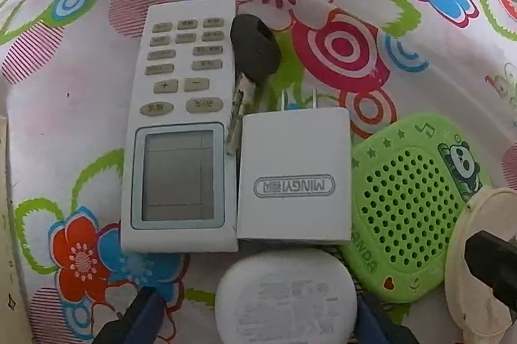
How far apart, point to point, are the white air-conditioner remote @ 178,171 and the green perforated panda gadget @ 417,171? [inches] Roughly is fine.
4 inches
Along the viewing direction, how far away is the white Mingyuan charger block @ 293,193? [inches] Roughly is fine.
4 inches
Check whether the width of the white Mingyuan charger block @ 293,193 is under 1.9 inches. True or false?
True
